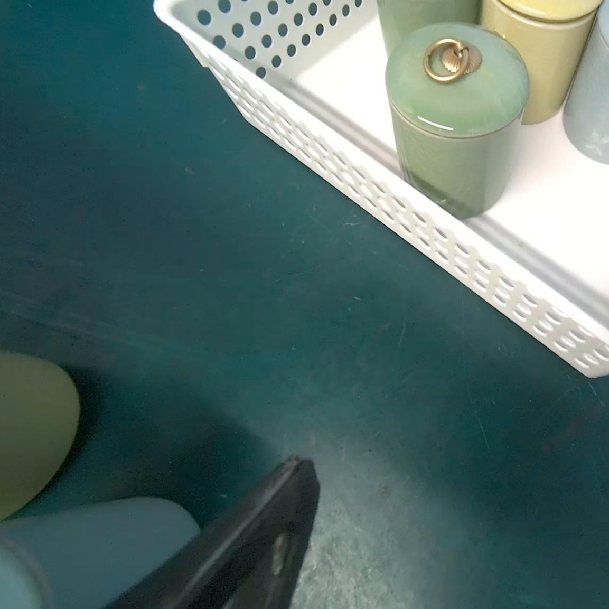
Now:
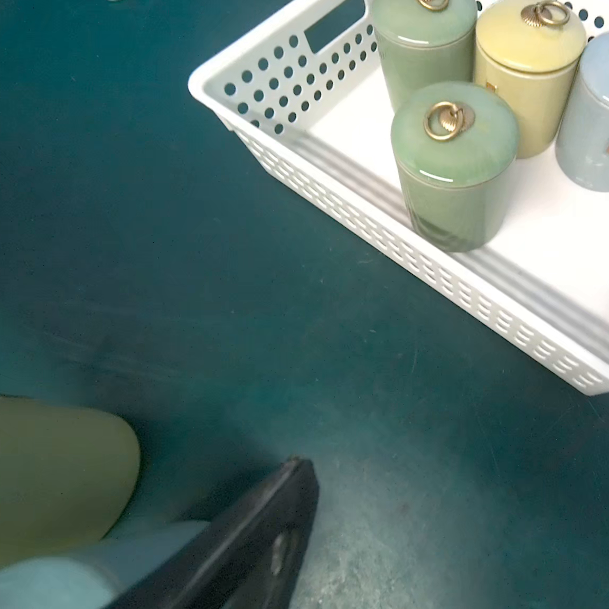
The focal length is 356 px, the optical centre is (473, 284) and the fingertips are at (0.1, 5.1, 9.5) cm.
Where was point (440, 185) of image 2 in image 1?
[439, 134]
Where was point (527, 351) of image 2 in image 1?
[526, 327]
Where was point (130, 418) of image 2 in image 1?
[76, 379]
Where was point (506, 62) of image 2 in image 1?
[517, 7]
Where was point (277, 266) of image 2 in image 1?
[254, 223]
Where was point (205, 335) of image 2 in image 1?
[169, 294]
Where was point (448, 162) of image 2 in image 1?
[449, 108]
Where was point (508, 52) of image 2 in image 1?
out of view
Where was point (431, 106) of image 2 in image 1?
[432, 43]
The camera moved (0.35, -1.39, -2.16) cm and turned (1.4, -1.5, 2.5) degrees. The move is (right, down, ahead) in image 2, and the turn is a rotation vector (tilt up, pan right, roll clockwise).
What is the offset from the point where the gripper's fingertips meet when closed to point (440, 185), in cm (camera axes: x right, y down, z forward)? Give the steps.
Same point in image 1: (439, 134)
Lens distortion: small
Without the rotation = (439, 134) rotated by (-1.4, 1.5, -2.5) degrees = (442, 146)
Shift in y = 146 - 185 = -39 px
Pixels from centre = 146 - 284 = -138 px
Depth = (focal length × move down - pixels from centre × move ahead) / shift = (356 × (-1.39) - (-138) × (-2.16)) / (-39) = (-494.84 - 298.08) / (-39) = -792.92 / (-39) = 20.3 cm
Right of the camera ≈ -1.9 cm
Down from the camera ≈ -5.2 cm
Offset = (right, down, depth) - fingertips = (-1.9, -5.2, 20.3) - (0.1, 5.1, 9.5) = (-2.0, -10.3, 10.8) cm
Between the fingers? no
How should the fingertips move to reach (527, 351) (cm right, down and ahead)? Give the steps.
Same point in image 1: (526, 327)
Lens distortion: small, but non-square pixels can throw off triangulation
Depth ≈ 25.3 cm
Right of the camera ≈ 3.9 cm
Down from the camera ≈ 4.5 cm
Offset = (right, down, depth) - fingertips = (3.9, 4.5, 25.3) - (0.1, 5.1, 9.5) = (3.8, -0.6, 15.8) cm
Between the fingers? no
